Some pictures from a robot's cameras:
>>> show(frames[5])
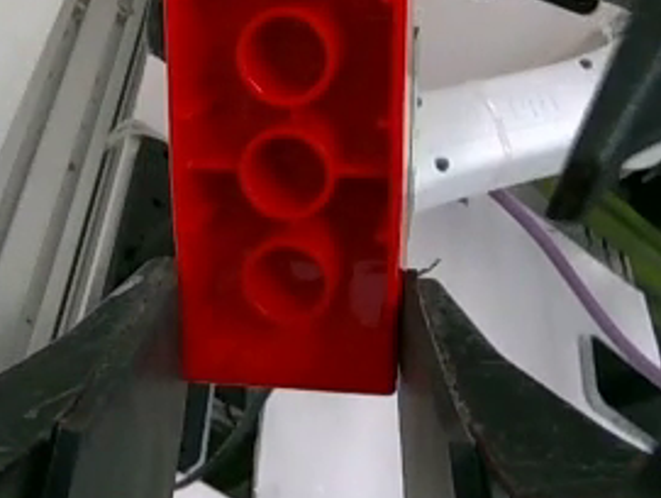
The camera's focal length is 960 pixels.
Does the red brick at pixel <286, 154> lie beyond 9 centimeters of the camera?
yep
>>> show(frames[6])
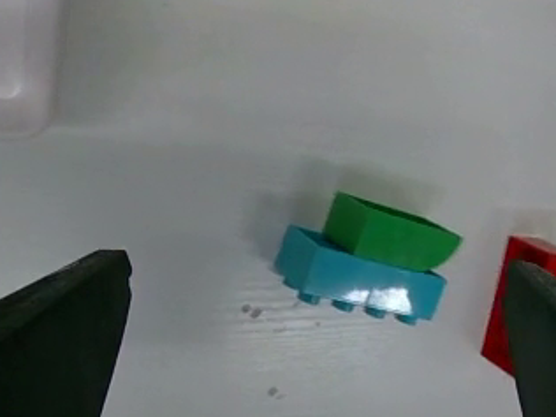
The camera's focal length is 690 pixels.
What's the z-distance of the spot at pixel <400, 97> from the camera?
29.2 centimeters
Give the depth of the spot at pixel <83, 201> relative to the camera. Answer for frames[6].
25.9 centimeters
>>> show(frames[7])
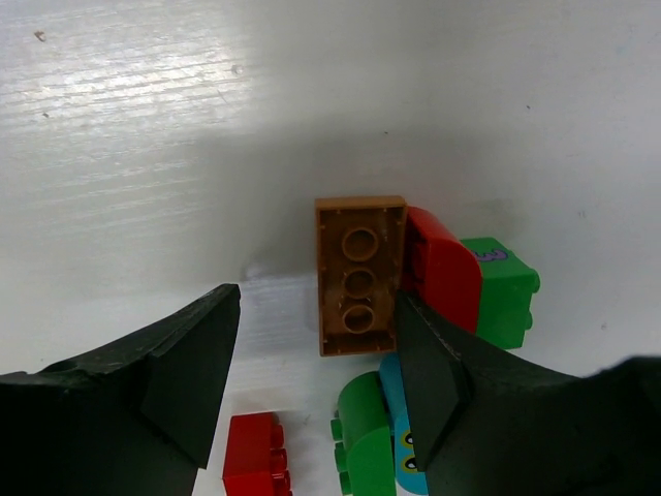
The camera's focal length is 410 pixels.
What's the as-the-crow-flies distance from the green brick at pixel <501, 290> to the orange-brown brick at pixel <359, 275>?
4.9 centimeters
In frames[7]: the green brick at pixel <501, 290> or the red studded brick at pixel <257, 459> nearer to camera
the green brick
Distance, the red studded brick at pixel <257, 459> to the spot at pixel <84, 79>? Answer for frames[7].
15.4 centimeters
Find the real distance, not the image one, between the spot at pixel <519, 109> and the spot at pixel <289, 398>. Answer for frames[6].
17.0 centimeters
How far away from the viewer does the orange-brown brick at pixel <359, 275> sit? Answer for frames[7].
15.2 centimeters
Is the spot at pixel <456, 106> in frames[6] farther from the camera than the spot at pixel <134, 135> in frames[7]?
yep
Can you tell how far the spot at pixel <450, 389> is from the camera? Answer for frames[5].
9.7 centimeters
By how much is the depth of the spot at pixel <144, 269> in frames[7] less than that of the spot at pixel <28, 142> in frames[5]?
38.4 centimeters
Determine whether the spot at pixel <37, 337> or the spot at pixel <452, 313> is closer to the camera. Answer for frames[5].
the spot at pixel <452, 313>
